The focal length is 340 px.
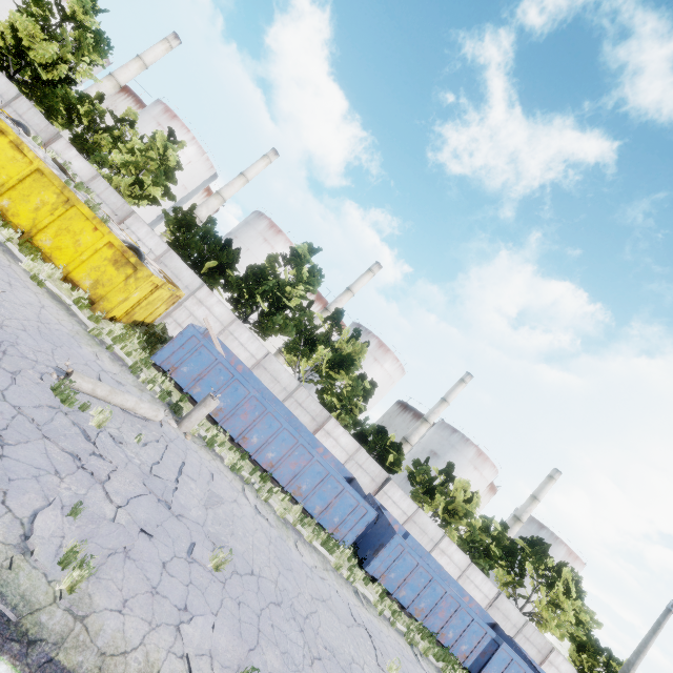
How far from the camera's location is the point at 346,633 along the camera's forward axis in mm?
9539

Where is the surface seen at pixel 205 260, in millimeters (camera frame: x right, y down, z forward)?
(-9769, -5689, 25109)

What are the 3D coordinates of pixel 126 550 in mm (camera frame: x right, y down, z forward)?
(-3485, 3555, 5590)

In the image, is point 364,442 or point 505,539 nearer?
point 364,442

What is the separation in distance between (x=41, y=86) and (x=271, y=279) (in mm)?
21268

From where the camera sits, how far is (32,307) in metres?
9.45

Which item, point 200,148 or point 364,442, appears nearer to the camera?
point 364,442

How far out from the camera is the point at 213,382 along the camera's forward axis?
14125mm

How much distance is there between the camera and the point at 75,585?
4336mm

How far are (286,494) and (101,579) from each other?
10.3m

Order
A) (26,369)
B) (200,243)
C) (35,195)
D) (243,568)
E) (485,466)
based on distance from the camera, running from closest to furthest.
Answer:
(26,369), (243,568), (35,195), (200,243), (485,466)

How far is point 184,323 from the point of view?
20562 mm

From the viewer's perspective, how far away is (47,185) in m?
13.0

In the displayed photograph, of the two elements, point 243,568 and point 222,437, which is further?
point 222,437

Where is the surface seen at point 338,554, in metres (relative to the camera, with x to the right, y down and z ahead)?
(0.06, 8.86, 13.66)

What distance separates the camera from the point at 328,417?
71.7 feet

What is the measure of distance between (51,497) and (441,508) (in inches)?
990

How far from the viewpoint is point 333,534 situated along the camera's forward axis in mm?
14273

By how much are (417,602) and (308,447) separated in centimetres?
888

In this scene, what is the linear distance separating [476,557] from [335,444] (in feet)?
57.7

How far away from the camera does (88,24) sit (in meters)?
22.2

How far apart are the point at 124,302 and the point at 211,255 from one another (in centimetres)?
1448

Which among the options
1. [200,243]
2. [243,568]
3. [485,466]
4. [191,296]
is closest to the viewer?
[243,568]
